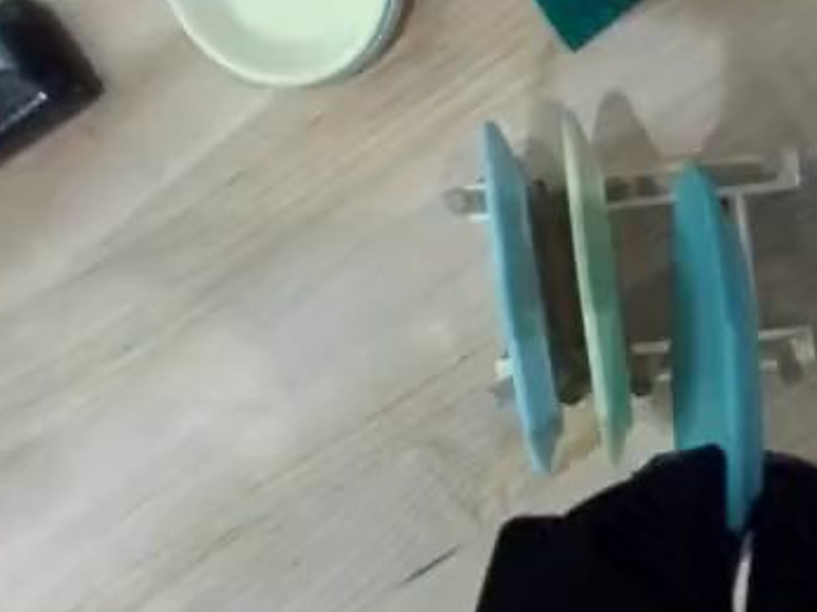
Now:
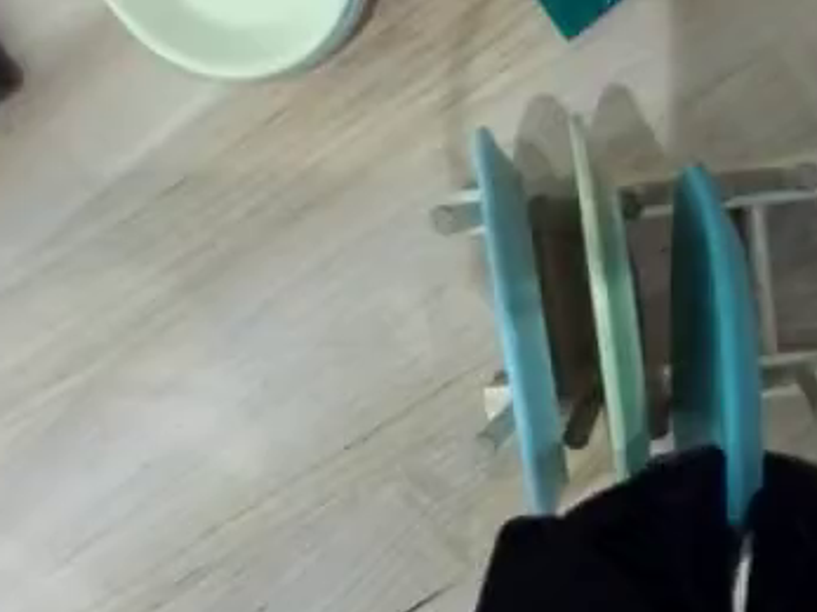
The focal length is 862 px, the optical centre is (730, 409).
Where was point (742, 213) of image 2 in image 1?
[728, 202]
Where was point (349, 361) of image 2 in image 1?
[378, 337]
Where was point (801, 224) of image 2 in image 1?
[780, 212]
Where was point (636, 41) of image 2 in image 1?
[633, 53]
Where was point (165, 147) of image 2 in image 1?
[224, 146]
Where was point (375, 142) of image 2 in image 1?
[404, 142]
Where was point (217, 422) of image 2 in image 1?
[261, 391]
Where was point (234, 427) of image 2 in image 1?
[275, 395]
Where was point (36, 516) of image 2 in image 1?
[101, 474]
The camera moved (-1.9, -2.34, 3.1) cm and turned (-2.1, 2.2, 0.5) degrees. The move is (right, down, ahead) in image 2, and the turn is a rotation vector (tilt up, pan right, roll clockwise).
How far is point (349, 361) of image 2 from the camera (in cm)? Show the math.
In image 1: (378, 337)
Lens distortion: small
With the camera's turn undone = (378, 337) rotated by (2.1, -2.2, -0.5) degrees = (337, 307)
Parallax in y = 307 - 361 = -54 px
Pixels from centre = 307 - 409 = -102 px
Depth = (focal length * move down - pixels from centre * move ahead) / parallax = (862 * (-2.34) - (-102) * 3.1) / (-54) = (-2017.08 - (-316.2)) / (-54) = -1700.88 / (-54) = 31.5 cm
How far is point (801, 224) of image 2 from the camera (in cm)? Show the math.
In image 1: (780, 212)
Lens distortion: small
With the camera's turn undone = (780, 212) rotated by (2.1, -2.2, -0.5) degrees = (745, 178)
Parallax in x = 745 - 801 = -56 px
Pixels from centre = 745 - 730 = 15 px
Depth = (focal length * move right - pixels from centre * move ahead) / parallax = (862 * (-1.9) - 15 * 3.1) / (-56) = (-1637.8 - 46.5) / (-56) = -1684.3 / (-56) = 30.1 cm
